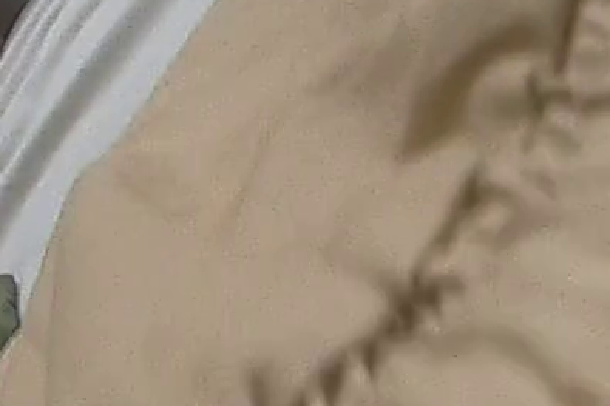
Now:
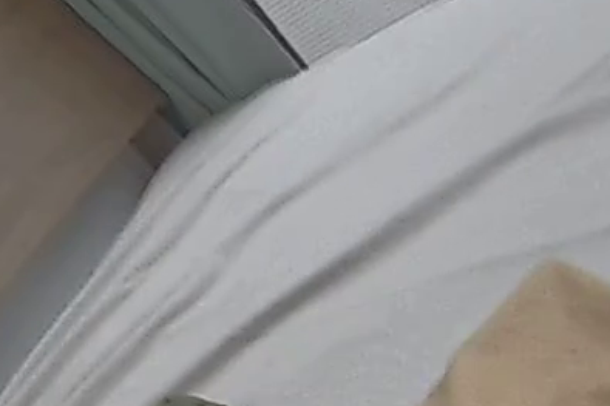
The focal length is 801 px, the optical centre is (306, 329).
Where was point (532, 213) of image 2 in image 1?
out of view
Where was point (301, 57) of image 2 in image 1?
out of view
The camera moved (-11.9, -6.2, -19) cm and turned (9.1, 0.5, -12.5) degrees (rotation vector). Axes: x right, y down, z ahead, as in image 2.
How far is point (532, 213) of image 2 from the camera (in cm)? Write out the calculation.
In image 1: out of view, so can't triangulate
Depth ~ 55.3 cm
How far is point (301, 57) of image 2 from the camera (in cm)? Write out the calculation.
In image 1: out of view, so can't triangulate
Depth ~ 138.6 cm
